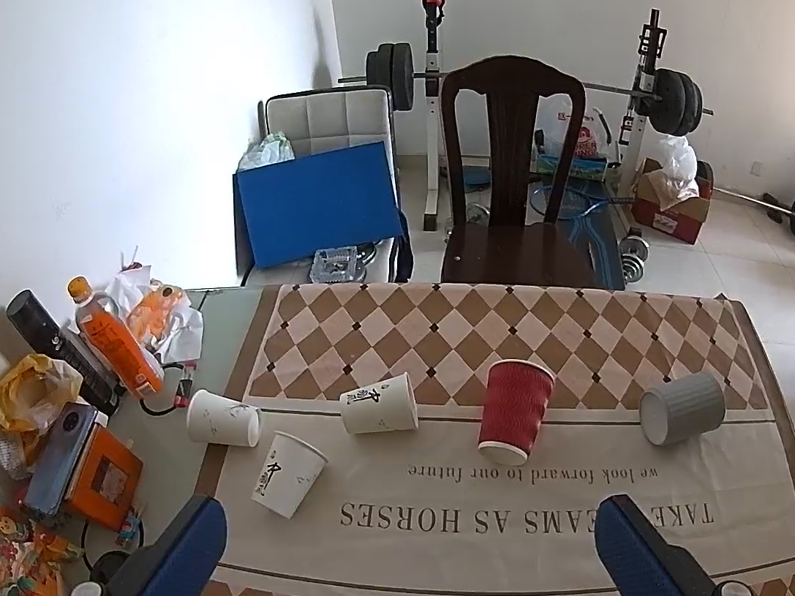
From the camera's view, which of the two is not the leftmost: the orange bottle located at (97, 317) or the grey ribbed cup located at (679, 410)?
The grey ribbed cup
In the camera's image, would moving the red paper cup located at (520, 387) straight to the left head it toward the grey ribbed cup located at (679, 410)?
No
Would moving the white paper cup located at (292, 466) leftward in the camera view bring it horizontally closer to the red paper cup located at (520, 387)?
No
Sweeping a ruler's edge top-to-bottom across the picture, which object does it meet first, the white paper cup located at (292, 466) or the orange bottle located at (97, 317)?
The orange bottle
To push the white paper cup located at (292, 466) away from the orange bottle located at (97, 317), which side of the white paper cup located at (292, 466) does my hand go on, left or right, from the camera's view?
Left
